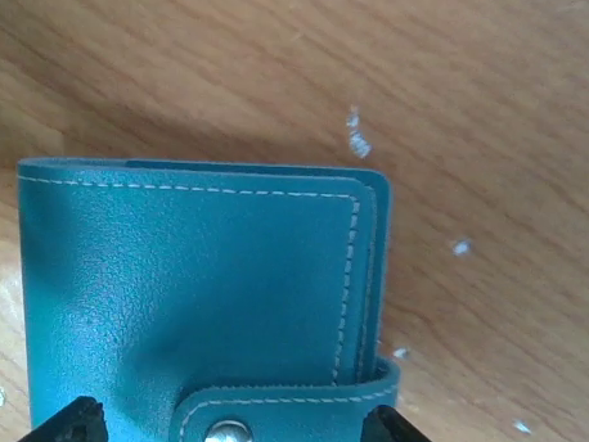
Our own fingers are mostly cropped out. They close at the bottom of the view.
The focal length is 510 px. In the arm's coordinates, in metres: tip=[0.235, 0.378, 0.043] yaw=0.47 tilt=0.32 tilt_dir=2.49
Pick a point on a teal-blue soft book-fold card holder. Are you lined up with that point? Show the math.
Teal-blue soft book-fold card holder: pixel (201, 294)
Going straight down, the gripper lands at: (240, 414)
Error right in the picture: about -0.008 m
Error up in the picture: about 0.024 m
Picture right, in the arm's axes = (cos(yaw), sin(yaw)) = (cos(0.47), sin(0.47)) = (0.892, 0.453)
Picture up, in the arm's axes = (-sin(yaw), cos(yaw)) = (-0.453, 0.892)
Move = error right * picture right + error up * picture up = -0.008 * (0.892, 0.453) + 0.024 * (-0.453, 0.892) = (-0.018, 0.018) m
Goal = tip + move = (0.235, 0.378) + (-0.018, 0.018) = (0.217, 0.396) m
Length of the move = sqrt((-0.018)^2 + 0.018^2) = 0.025 m
Lined up (within 0.02 m)? 0.025 >= 0.02, so no
